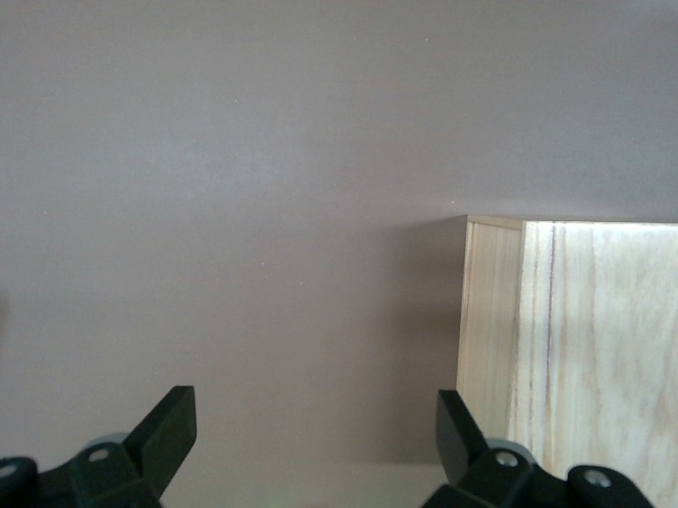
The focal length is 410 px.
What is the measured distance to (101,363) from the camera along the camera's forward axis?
25.81 inches

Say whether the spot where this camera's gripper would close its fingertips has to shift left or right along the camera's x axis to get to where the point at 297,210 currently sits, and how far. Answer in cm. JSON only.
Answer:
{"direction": "left", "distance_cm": 5.8}

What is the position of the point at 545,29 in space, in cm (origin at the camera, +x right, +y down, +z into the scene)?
(29.1, -33.0, 58.4)

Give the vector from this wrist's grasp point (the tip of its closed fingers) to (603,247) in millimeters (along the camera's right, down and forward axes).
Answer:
(272, -74, 243)

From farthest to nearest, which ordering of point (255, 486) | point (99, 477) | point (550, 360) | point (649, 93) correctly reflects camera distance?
point (255, 486)
point (649, 93)
point (550, 360)
point (99, 477)

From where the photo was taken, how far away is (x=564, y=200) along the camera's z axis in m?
0.61

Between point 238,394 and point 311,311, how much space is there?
0.596 feet

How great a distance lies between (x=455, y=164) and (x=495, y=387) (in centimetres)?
31.8

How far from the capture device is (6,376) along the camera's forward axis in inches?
26.00

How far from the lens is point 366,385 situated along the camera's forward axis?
2.142 ft

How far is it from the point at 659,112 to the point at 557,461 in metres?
0.52

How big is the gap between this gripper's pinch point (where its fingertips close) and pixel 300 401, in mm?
525

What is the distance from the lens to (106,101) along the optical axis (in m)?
0.60

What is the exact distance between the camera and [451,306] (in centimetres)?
63.4

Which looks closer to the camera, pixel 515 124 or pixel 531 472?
pixel 531 472

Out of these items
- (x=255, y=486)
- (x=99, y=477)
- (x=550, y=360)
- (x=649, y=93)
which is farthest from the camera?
(x=255, y=486)

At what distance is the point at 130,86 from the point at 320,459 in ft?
2.14

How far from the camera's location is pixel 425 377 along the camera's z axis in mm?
649

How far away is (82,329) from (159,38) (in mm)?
462

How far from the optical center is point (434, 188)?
0.61 m

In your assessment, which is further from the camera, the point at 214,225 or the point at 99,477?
the point at 214,225

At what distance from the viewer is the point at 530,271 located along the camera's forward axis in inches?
16.22

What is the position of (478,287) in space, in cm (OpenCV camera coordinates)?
(18.8, 4.0, 56.6)

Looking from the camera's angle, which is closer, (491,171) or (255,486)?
(491,171)

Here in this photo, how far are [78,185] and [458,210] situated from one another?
577mm

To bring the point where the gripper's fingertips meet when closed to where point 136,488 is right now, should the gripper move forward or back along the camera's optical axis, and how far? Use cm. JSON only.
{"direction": "back", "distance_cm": 7.8}

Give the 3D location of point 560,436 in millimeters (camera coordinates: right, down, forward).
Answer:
(234, 191, 436)
